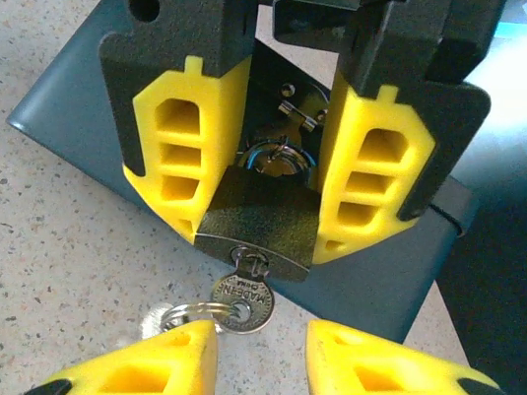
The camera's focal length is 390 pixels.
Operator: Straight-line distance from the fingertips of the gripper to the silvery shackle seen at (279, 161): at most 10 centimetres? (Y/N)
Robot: Y
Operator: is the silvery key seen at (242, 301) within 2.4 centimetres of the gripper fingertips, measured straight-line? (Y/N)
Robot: Y
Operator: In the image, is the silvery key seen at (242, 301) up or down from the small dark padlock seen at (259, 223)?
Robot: down
